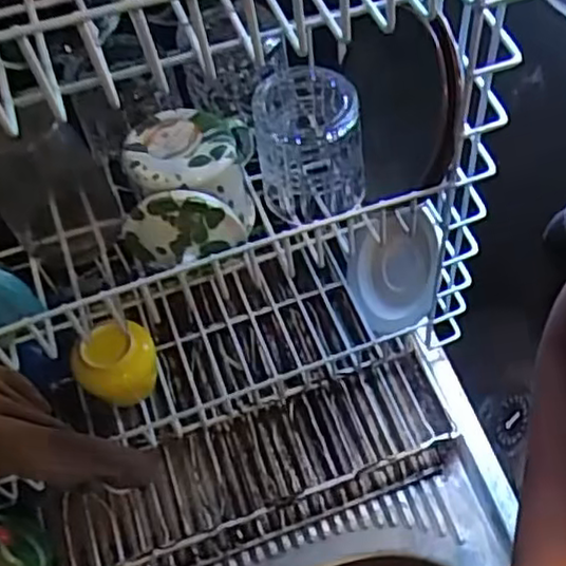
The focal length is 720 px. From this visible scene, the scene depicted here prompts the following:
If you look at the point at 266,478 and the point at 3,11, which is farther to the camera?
the point at 266,478

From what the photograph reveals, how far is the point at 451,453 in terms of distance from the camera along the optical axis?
66.5 centimetres

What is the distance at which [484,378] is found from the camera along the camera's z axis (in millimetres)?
1184

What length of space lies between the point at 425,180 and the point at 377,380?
0.914ft

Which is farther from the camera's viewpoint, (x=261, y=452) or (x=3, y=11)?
(x=261, y=452)

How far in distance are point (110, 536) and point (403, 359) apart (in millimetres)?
321

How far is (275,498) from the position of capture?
2.113 ft

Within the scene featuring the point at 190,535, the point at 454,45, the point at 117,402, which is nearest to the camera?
the point at 454,45

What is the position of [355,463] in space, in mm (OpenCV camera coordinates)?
(68, 170, 664)

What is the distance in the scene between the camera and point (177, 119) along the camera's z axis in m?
0.530

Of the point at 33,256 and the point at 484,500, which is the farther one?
the point at 484,500

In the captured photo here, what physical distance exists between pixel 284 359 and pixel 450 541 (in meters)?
0.244

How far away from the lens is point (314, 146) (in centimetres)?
52.1

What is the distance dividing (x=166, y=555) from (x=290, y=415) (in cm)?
16.8

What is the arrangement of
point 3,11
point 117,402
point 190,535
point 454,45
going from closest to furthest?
1. point 3,11
2. point 454,45
3. point 190,535
4. point 117,402

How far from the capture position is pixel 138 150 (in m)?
0.514

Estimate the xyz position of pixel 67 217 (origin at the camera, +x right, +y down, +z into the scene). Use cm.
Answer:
(-17.1, -5.1, 61.7)

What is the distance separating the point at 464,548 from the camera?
2.036ft

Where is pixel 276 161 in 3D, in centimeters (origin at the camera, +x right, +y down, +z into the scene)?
(-0.3, -9.0, 55.4)

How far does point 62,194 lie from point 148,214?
14.0 centimetres

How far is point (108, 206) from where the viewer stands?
611 mm

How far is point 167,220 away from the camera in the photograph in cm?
49.1

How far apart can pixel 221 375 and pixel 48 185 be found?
9.80 inches
